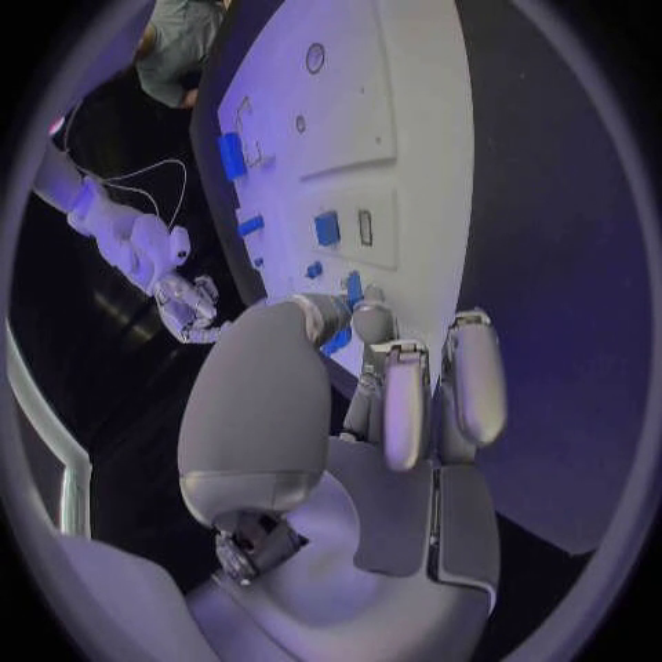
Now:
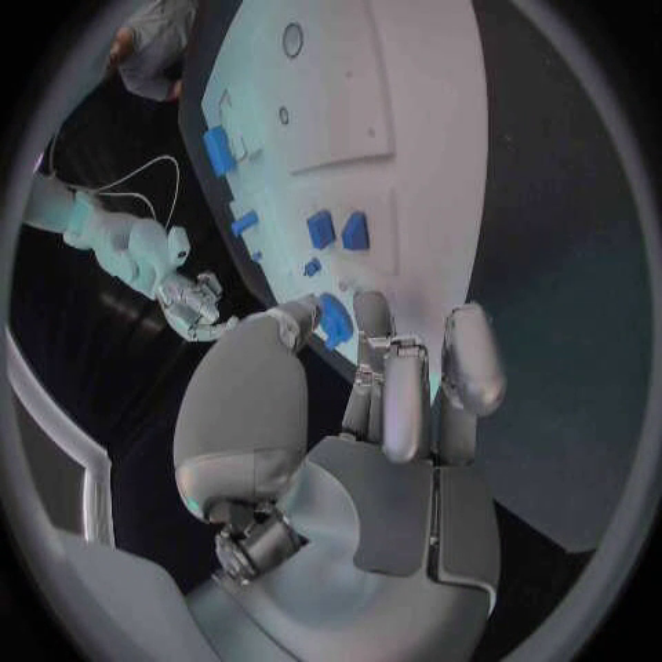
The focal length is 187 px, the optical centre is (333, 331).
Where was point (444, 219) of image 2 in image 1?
[439, 217]
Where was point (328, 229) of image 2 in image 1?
[334, 229]
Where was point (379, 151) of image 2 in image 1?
[383, 155]
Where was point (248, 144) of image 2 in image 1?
[263, 149]
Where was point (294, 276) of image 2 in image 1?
[295, 279]
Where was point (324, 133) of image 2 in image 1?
[336, 140]
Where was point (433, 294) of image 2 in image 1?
[429, 289]
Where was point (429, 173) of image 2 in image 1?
[426, 177]
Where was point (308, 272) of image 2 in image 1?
[310, 274]
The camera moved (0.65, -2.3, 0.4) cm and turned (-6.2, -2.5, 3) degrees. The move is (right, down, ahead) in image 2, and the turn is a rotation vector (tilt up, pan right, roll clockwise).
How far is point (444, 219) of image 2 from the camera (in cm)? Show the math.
Match in image 1: (439, 217)
Lens distortion: too large to triangulate
Depth ≈ 8.9 cm
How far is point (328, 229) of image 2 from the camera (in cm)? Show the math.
Match in image 1: (334, 229)
Lens distortion: too large to triangulate
Depth ≈ 14.6 cm
